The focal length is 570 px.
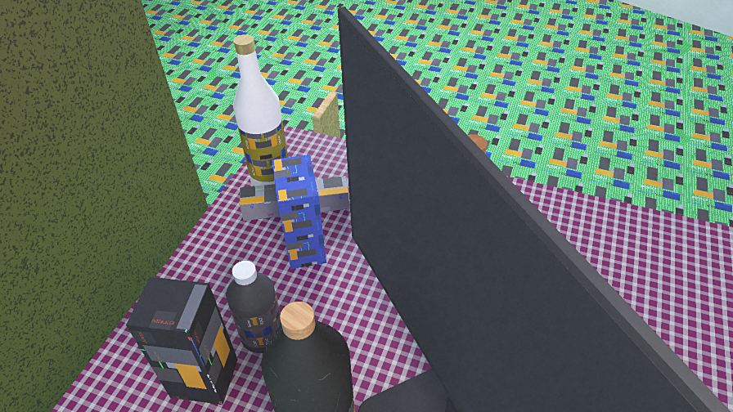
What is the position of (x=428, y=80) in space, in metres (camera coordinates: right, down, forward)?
(0.301, -0.612, 2.775)

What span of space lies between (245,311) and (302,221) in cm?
17.0

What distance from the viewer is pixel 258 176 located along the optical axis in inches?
39.85

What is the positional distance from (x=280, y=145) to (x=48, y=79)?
400mm

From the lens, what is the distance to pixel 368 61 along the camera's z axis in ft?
1.695

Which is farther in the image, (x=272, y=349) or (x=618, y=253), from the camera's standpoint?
(x=618, y=253)

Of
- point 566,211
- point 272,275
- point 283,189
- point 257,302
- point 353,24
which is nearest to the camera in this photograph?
point 353,24

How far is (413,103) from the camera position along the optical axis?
457 millimetres

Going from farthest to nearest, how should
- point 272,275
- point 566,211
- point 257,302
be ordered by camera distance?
point 566,211 → point 272,275 → point 257,302

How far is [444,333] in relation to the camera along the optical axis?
0.571m

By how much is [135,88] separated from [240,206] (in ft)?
1.283

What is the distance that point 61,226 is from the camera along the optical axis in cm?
106.2

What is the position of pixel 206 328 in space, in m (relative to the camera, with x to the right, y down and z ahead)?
(-0.194, 0.149, 0.691)

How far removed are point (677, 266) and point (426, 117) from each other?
0.681m

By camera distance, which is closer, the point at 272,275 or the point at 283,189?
the point at 283,189

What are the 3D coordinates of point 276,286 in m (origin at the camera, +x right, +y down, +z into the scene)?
(-0.143, 0.129, 0.910)

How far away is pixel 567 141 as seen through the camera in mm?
2439

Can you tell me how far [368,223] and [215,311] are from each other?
0.224 meters

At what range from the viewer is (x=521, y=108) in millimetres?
2605

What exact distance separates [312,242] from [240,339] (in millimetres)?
182

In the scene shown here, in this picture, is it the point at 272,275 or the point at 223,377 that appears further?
the point at 272,275

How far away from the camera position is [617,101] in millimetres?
2623

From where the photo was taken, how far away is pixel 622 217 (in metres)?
0.995
